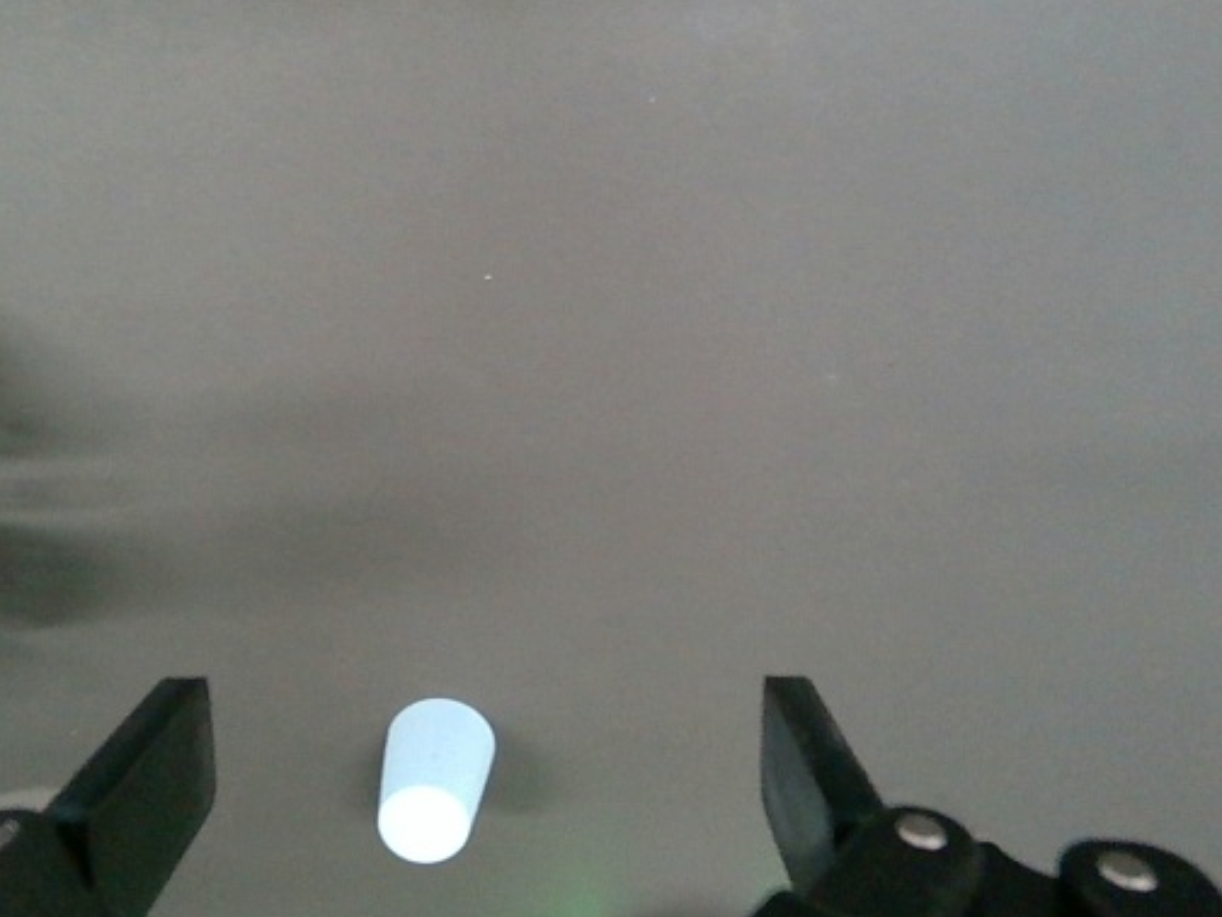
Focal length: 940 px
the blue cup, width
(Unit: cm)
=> About 6.7 cm.
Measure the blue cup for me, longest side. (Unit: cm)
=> About 10.6 cm.
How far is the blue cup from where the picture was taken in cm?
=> About 58.5 cm.
